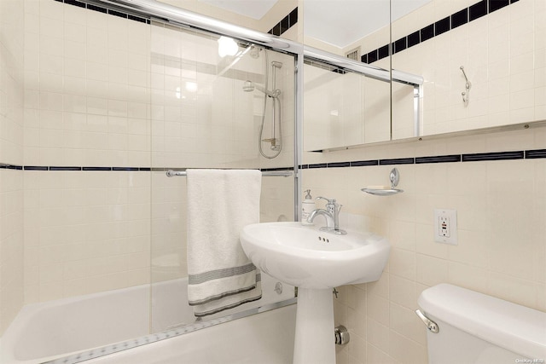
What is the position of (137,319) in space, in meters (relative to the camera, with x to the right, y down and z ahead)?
(-0.83, 0.84, 1.77)

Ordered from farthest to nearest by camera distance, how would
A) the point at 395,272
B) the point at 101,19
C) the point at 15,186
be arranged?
1. the point at 101,19
2. the point at 15,186
3. the point at 395,272

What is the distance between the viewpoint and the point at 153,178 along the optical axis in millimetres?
1245

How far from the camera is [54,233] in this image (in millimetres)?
1681

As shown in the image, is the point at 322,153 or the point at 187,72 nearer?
the point at 187,72

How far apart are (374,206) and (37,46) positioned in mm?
2010

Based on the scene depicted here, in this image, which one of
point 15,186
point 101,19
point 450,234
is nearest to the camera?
point 450,234

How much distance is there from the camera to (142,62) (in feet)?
6.22

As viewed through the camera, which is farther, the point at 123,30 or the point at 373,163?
the point at 123,30

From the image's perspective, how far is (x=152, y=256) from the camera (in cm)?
125

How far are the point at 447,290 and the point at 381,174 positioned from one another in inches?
18.9

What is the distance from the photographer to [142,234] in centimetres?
191

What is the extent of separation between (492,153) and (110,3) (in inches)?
54.5

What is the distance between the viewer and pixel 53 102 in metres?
1.67

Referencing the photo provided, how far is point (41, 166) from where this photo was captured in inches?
65.1

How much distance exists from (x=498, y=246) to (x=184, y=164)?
3.78 feet

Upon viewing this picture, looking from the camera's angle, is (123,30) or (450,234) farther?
(123,30)

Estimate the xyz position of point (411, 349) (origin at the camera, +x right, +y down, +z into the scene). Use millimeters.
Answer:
(512, 618, 1062)

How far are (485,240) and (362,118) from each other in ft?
2.17

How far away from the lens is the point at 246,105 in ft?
4.61

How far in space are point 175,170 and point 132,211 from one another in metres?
0.83

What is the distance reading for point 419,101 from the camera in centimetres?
101

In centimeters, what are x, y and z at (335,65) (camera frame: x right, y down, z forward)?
(31, -57, 140)
